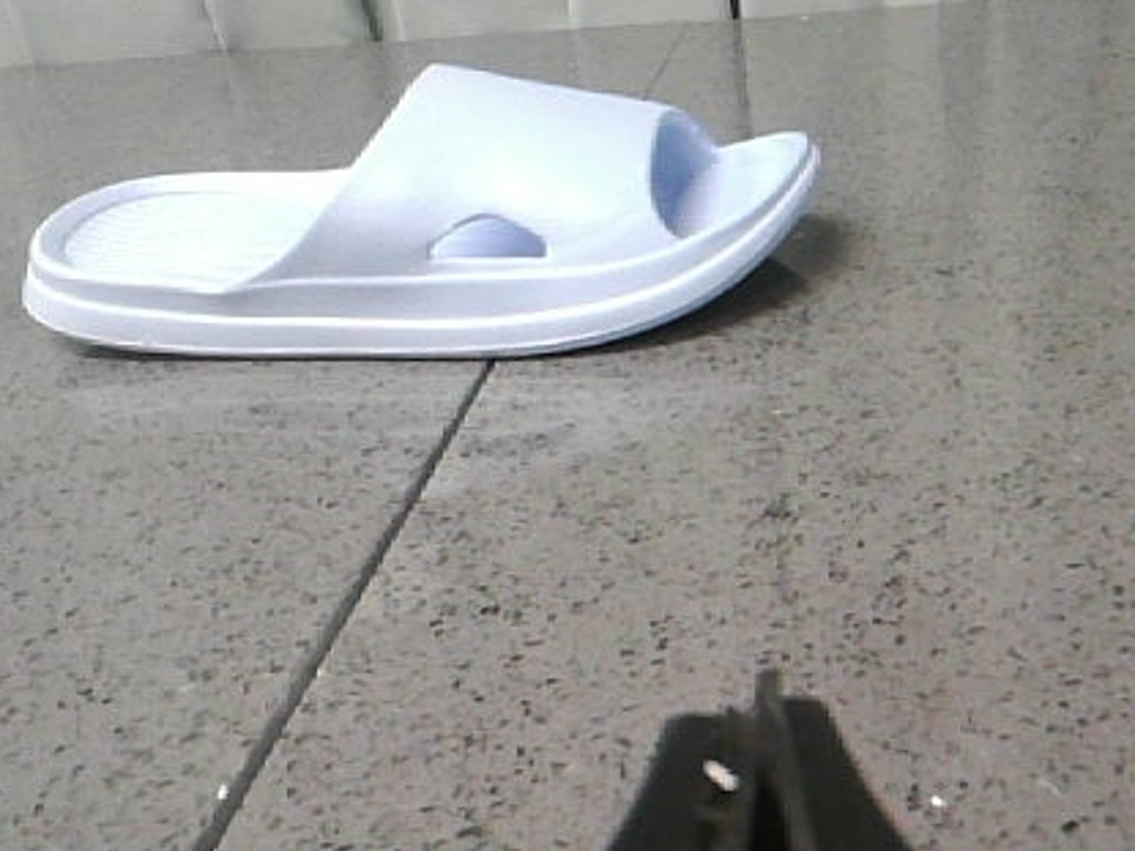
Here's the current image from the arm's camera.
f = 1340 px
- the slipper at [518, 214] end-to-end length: 23 centimetres
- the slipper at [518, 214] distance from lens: 36 centimetres
